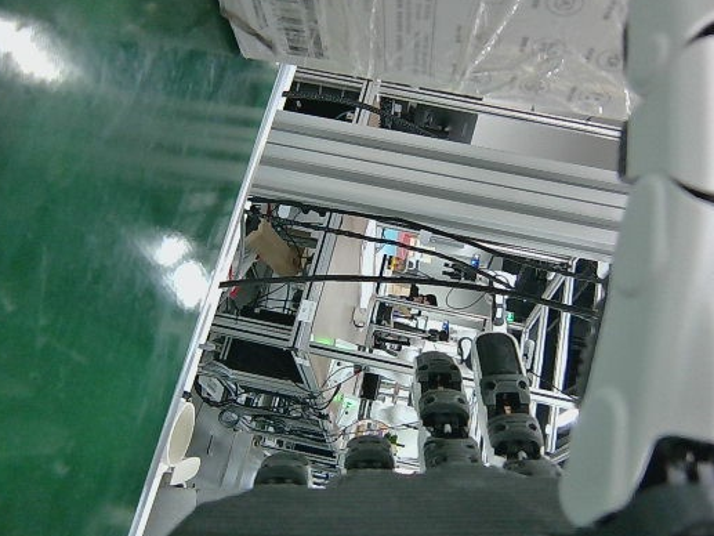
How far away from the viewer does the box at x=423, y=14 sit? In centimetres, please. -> ~20.2 cm.
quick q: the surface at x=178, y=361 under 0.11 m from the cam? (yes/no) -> No.
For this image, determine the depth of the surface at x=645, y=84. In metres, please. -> ~0.078 m.
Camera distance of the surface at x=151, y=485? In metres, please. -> ~0.263 m.
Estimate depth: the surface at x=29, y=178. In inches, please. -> ~5.0 in.
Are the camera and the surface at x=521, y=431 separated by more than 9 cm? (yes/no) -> Yes.
